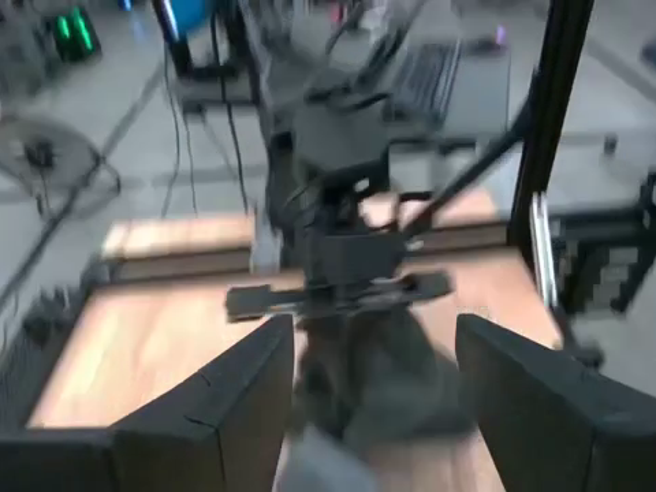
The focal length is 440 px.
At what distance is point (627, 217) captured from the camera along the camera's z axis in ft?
2.449

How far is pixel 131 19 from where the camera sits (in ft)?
17.537

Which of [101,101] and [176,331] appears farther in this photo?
[101,101]

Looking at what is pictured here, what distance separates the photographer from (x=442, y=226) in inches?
30.87

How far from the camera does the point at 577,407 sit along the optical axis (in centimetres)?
6.1

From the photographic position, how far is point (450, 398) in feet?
1.587

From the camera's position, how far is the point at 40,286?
2.071 meters

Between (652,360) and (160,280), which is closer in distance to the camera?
(160,280)

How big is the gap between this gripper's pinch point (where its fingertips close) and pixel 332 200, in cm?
23.4

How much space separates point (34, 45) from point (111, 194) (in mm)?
2384

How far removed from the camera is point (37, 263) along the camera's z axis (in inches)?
86.57

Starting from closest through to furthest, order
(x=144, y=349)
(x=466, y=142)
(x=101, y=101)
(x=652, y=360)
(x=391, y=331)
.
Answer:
(x=391, y=331), (x=144, y=349), (x=466, y=142), (x=652, y=360), (x=101, y=101)

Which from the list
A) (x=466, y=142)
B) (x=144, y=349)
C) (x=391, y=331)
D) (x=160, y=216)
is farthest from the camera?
(x=160, y=216)

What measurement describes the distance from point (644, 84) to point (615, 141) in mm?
914

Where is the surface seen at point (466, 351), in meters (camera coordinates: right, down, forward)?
(0.031, 0.024, 0.098)

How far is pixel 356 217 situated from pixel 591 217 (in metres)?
0.592

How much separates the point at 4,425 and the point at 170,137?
9.209 feet

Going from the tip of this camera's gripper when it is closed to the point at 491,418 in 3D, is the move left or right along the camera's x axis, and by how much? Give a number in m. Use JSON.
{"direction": "right", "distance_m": 0.022}

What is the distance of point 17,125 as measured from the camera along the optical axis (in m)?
2.275

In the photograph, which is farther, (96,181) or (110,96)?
(110,96)

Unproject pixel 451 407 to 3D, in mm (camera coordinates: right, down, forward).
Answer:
(136, 178, 483)

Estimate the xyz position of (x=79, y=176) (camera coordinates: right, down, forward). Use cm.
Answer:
(-140.3, -39.0, 249.3)

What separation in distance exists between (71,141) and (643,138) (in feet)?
10.546

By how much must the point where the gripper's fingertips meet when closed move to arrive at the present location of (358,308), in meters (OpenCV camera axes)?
(0.014, 0.029, 0.243)

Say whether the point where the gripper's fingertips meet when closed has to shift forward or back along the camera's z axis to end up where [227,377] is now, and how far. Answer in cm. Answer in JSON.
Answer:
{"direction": "back", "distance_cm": 3.8}

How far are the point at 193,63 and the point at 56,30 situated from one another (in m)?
4.403

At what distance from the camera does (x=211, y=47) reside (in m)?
1.079
